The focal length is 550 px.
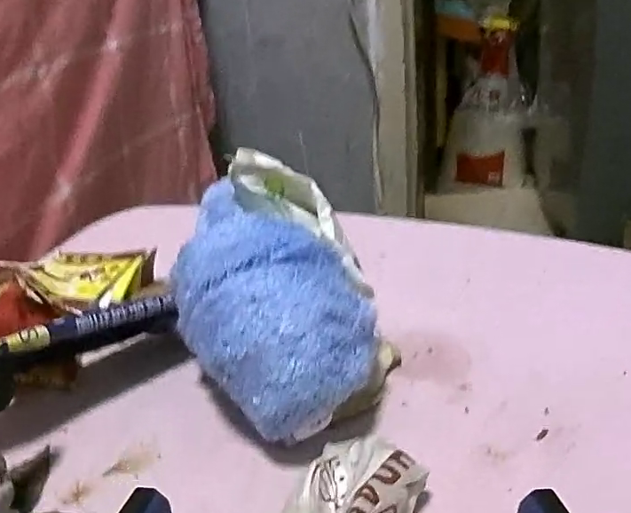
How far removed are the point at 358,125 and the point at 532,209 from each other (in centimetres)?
90.9

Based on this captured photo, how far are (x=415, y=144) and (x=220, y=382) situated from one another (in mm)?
665

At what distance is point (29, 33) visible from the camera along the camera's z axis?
36.0cm

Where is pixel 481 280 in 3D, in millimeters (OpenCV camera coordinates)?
(82, 10, 263)

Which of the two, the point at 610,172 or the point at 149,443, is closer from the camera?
the point at 149,443

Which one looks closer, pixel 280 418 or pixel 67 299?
pixel 280 418

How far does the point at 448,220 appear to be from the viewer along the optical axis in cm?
141.4

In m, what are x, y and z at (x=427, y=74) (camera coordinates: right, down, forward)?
(0.297, -0.506, 1.422)

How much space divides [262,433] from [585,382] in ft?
0.412

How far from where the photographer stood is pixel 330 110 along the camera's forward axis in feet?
2.378

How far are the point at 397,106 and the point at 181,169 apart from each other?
298 mm

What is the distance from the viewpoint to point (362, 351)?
16.5 centimetres

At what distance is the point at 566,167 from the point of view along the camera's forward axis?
45.08 inches

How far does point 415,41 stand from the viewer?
70.6 cm

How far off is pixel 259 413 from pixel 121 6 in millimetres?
461

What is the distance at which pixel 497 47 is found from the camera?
57.83 inches

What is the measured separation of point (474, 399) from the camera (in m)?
0.189

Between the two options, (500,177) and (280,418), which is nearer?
(280,418)

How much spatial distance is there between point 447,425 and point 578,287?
0.120 meters

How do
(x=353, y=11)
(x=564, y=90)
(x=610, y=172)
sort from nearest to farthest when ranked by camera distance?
(x=353, y=11) < (x=610, y=172) < (x=564, y=90)

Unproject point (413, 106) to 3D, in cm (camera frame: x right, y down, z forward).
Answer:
(13.3, -21.2, 73.8)

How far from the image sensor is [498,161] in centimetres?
156.3

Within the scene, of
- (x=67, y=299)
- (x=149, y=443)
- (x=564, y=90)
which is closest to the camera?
(x=149, y=443)
